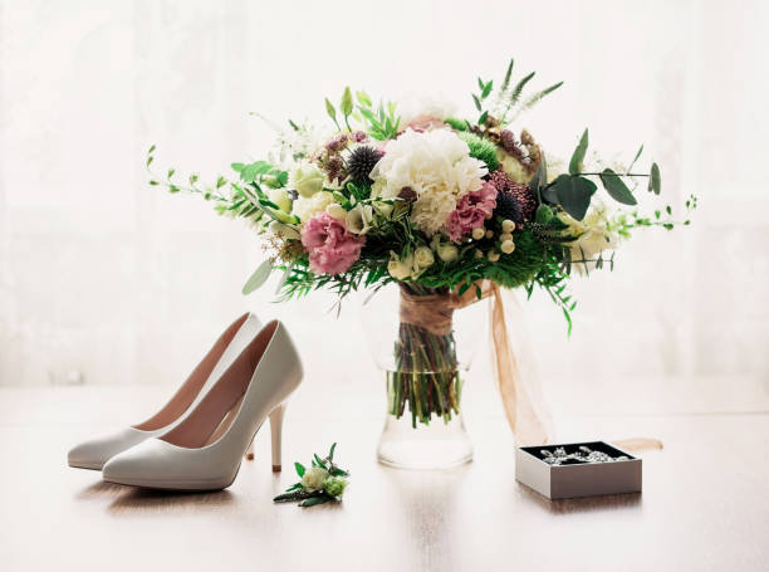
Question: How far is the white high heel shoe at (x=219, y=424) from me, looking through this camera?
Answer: 137.8 cm

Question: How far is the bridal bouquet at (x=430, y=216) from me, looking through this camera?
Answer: 122.3 cm

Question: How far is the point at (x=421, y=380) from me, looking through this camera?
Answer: 133.4 cm

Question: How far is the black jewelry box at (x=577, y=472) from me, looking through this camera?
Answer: 122.9 cm

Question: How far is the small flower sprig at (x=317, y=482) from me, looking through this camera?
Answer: 123.7 cm

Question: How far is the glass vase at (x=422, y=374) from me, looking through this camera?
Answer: 133.3 cm

